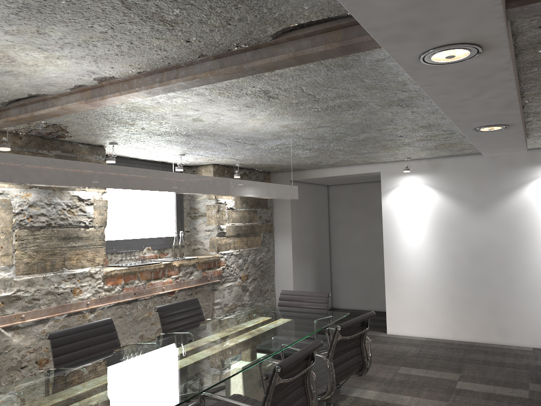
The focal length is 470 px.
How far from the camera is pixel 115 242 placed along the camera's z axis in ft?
15.2

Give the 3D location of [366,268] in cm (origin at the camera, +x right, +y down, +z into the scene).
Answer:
(152, 104, 739)

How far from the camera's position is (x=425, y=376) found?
4.26m

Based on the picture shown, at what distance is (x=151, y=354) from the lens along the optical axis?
2684 millimetres

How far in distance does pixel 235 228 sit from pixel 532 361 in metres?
3.47

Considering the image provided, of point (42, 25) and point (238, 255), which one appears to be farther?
point (238, 255)

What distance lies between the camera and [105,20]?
63.0 inches

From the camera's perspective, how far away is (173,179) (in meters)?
2.60

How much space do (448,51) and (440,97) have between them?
624 millimetres

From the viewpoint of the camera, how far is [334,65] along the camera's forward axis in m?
2.14

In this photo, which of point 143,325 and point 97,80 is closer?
point 97,80

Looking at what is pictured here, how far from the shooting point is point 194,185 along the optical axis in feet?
9.05

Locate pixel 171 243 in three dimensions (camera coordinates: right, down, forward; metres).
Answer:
(-1.13, 0.46, 5.34)

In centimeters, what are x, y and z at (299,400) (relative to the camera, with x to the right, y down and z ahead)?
(14, 99, 235)

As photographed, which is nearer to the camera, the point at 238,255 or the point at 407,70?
the point at 407,70

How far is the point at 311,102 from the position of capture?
2803 millimetres

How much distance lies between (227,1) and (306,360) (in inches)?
67.7

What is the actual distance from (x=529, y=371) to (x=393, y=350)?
4.32ft

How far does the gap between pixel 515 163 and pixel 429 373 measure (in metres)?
2.51

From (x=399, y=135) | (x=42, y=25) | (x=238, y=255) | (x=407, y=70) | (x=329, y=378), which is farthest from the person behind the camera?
(x=238, y=255)

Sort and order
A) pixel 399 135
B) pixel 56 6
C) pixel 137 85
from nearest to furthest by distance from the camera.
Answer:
1. pixel 56 6
2. pixel 137 85
3. pixel 399 135

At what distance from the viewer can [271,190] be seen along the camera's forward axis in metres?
3.56

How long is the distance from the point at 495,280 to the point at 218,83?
14.0 ft
